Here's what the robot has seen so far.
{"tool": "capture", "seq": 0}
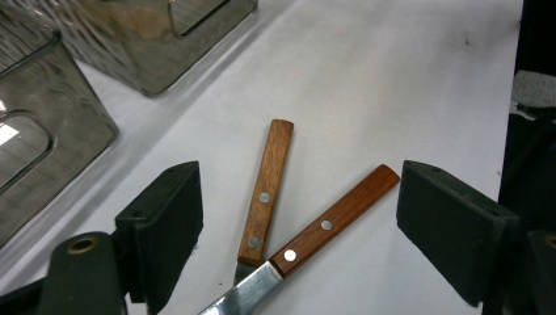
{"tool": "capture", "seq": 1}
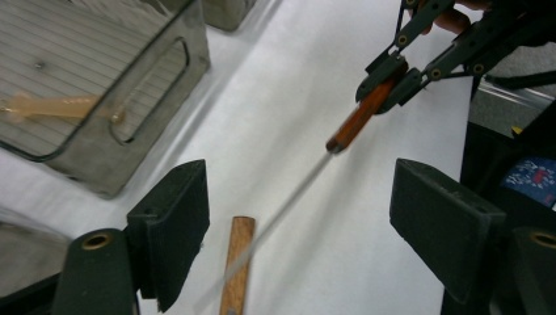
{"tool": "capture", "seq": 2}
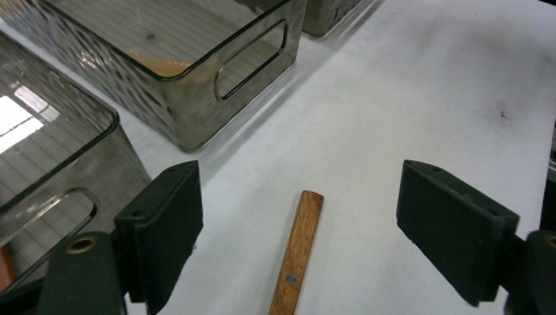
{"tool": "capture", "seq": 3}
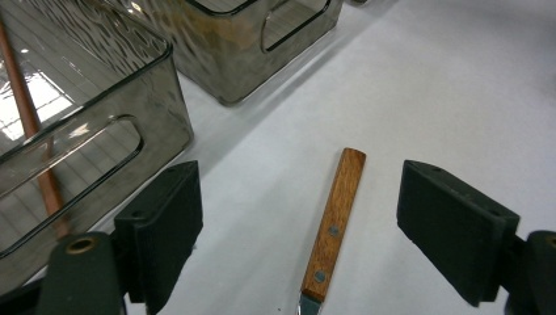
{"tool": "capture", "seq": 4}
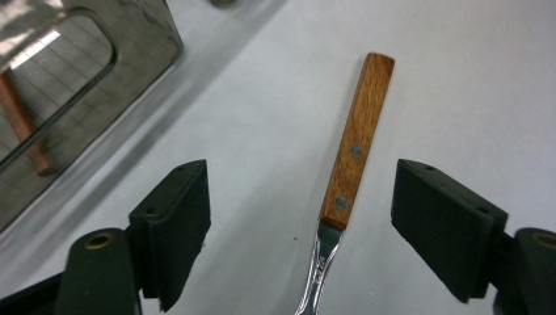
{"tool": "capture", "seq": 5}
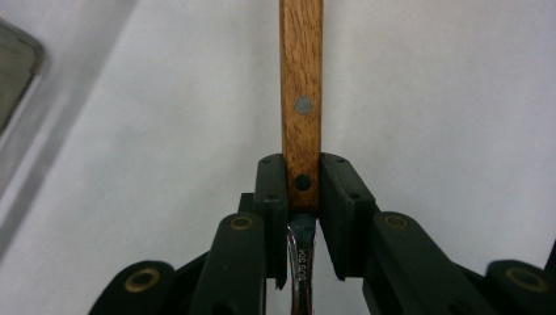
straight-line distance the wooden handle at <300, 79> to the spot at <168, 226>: 8.5 centimetres
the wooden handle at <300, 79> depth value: 8.4 centimetres
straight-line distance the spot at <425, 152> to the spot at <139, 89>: 13.2 centimetres
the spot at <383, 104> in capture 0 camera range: 22.5 centimetres
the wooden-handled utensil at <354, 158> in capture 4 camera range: 13.8 centimetres
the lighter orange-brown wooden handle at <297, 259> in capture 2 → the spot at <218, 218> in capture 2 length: 5.9 centimetres
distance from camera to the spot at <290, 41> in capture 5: 8.4 centimetres
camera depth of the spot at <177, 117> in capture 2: 18.3 centimetres
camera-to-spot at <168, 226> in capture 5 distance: 12.3 centimetres
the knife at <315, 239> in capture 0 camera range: 15.5 centimetres
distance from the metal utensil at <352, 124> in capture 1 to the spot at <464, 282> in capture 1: 12.7 centimetres
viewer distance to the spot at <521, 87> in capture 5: 13.2 centimetres
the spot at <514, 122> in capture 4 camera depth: 15.8 centimetres
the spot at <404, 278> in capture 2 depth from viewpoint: 18.4 centimetres
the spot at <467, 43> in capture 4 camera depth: 17.2 centimetres
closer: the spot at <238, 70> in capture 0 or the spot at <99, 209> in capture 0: the spot at <99, 209> in capture 0
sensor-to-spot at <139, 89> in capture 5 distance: 12.8 centimetres
